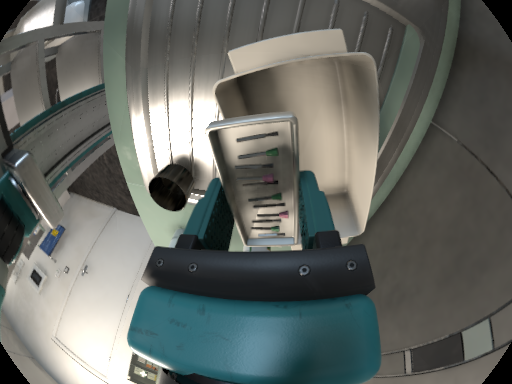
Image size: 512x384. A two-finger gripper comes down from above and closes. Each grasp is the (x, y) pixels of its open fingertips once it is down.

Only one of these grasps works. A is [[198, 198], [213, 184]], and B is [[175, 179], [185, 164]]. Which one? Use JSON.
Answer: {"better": "B", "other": "misses"}

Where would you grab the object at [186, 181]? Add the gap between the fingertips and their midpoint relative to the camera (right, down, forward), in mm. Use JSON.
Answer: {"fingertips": [[161, 162], [198, 188]], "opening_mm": 89, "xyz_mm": [-144, -30, 314]}

